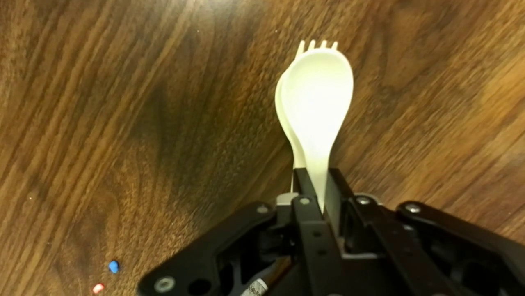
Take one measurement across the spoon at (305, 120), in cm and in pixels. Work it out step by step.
Physical size ≈ 3.7 cm
Endpoints: (277, 113), (339, 129)
Size in the image = √((339 − 277)² + (129 − 113)²) = 64 px
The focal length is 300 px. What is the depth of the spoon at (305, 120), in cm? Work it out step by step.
Distance from the camera = focal length × physical size / size in the image = 300 × 3.7 / 64 = 17.3 cm
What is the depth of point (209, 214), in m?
0.221
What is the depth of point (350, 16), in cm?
17.3
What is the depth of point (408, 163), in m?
0.216
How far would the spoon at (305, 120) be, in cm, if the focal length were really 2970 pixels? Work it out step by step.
Distance from the camera = focal length × physical size / size in the image = 2970 × 3.7 / 64 = 171.7 cm
